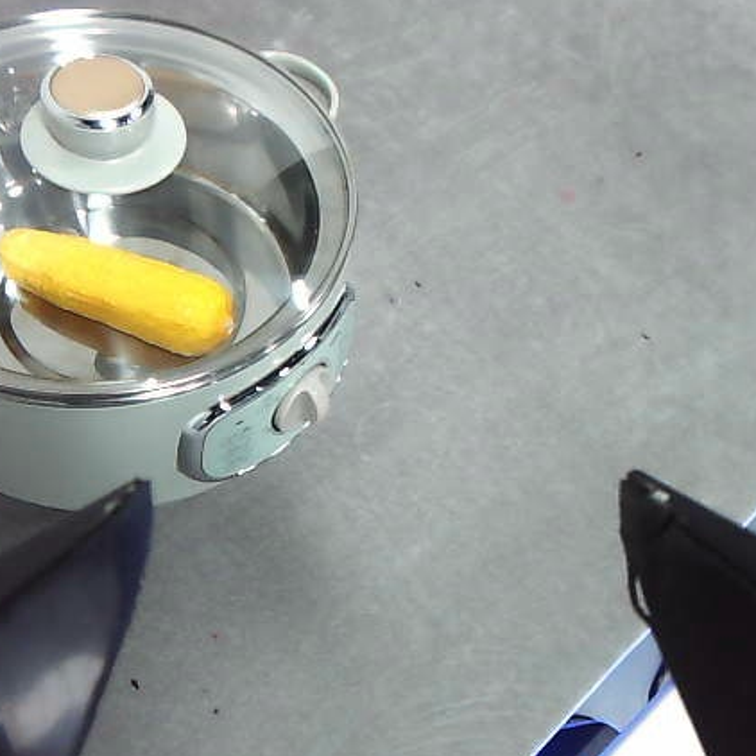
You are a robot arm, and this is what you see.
Where does the corn located at <119, 291> sit laterally compared with the fingertips? Measure in m. Round it. Answer: Left: 0.14m
If the gripper moves 0.56m in the direction it points, is it still short of the corn located at <119, 291>, or not? Return a boolean. Answer: False
